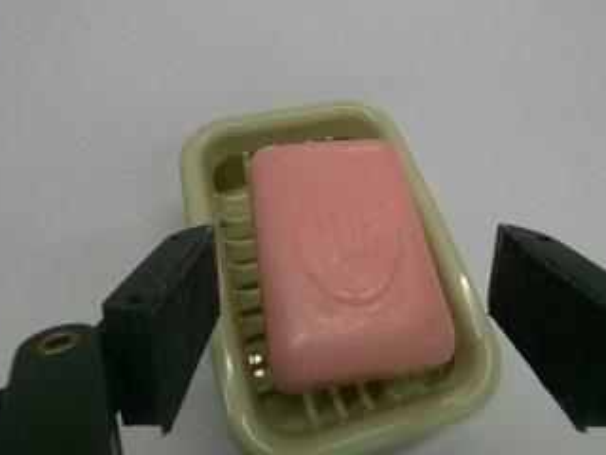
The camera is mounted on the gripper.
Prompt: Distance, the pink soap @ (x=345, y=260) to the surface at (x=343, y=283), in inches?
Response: 0.3 inches or so.

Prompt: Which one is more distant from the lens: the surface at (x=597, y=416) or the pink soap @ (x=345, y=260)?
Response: That would be the pink soap @ (x=345, y=260).

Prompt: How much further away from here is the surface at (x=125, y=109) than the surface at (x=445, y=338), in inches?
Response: The surface at (x=125, y=109) sits 3.3 inches further back.

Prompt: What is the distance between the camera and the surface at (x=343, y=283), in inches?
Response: I'd say 4.5 inches.

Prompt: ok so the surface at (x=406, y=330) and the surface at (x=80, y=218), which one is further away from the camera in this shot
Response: The surface at (x=80, y=218) is the farther one.

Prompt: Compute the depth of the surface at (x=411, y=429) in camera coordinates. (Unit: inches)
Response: That's 4.4 inches.

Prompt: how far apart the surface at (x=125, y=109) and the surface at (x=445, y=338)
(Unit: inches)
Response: About 6.9 inches apart.

